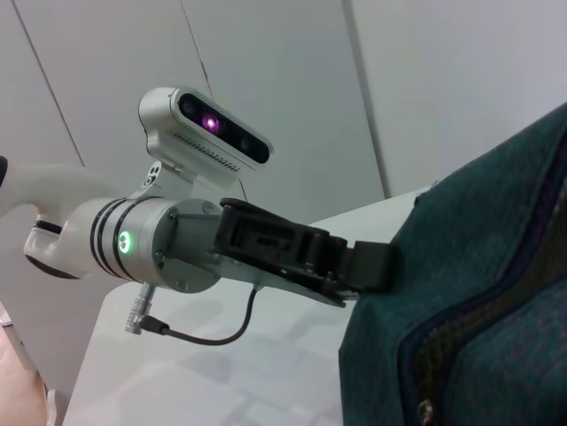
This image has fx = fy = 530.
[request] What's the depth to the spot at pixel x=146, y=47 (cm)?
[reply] 103.7 centimetres
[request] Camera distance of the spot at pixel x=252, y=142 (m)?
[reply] 0.359 metres
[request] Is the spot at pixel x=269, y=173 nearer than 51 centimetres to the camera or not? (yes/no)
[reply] no
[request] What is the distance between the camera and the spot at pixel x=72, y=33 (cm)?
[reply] 100.2 centimetres
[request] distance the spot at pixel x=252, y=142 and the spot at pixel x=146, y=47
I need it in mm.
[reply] 772 millimetres
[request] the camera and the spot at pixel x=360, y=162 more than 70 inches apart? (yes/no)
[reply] no
